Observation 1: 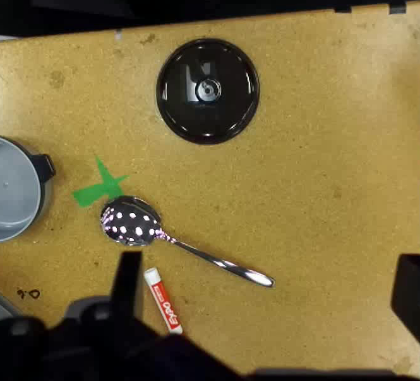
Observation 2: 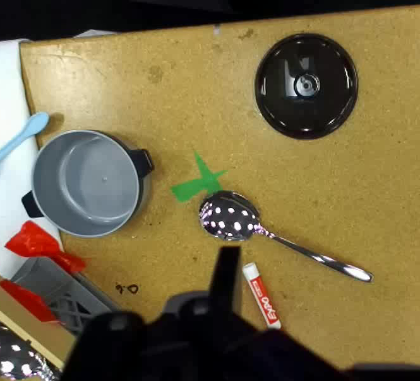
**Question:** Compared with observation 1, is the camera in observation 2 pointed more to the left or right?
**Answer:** left

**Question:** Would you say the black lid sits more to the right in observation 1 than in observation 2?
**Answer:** no

